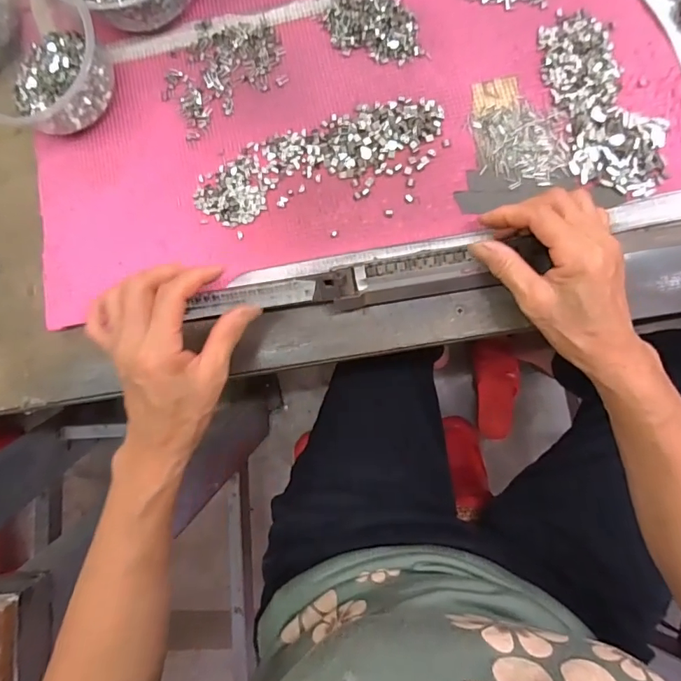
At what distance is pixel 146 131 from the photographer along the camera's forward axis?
379mm

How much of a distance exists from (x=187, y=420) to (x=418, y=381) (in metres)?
0.346

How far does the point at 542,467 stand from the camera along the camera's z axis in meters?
0.561

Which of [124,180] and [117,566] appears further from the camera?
[124,180]

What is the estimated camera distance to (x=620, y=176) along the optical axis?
1.128 feet

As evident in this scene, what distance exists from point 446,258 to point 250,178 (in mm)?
167

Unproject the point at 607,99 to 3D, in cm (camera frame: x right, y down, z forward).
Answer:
(20.2, -18.4, 34.6)

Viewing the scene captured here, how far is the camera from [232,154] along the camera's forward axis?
1.219 ft

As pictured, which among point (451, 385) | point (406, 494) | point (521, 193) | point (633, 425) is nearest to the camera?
point (633, 425)

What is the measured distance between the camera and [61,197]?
384 mm

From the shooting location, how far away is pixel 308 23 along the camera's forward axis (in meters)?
0.372

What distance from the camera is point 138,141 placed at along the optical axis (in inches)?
14.95

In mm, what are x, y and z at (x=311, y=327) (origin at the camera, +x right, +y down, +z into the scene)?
(-24, -11, 378)

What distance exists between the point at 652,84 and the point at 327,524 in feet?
1.613

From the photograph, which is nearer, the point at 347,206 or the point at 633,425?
the point at 633,425

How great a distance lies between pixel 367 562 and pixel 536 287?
288 millimetres

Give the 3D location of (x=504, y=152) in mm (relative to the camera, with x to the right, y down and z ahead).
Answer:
(126, -146, 355)

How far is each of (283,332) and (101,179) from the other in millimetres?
201

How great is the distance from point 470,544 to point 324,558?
144 millimetres

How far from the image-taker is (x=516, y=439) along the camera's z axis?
3.328 ft

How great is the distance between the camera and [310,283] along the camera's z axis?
1.149 ft

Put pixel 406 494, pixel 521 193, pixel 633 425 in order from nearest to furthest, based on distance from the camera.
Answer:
pixel 633 425 < pixel 521 193 < pixel 406 494

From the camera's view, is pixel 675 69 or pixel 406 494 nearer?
pixel 675 69
